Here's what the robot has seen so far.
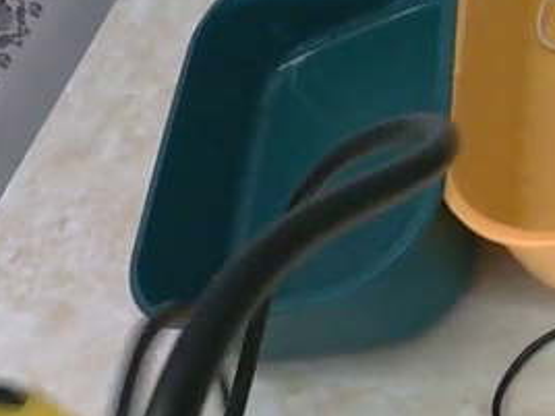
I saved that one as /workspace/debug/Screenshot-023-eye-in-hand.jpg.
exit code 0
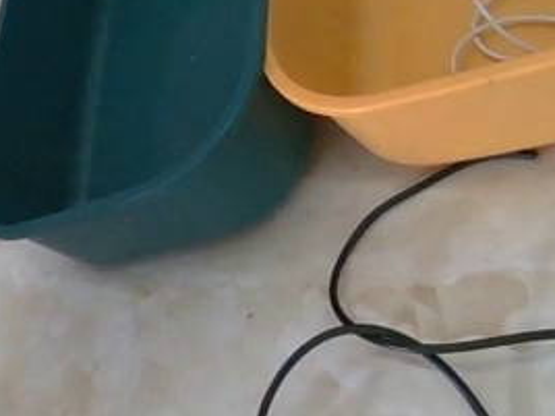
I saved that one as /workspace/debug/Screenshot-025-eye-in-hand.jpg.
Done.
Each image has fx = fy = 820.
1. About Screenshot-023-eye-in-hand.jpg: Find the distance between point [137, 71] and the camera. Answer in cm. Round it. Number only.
65
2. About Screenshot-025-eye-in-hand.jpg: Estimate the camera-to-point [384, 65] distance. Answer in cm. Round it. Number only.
36
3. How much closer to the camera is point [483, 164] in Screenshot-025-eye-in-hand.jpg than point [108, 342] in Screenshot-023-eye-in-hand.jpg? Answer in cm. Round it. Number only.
17
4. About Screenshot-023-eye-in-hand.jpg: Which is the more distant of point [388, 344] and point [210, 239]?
point [210, 239]
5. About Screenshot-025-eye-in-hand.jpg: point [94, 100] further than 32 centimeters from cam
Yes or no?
Yes
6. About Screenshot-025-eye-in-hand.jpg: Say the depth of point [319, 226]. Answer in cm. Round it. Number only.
34
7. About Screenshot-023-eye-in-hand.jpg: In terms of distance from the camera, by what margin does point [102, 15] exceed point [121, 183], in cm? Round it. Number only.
23
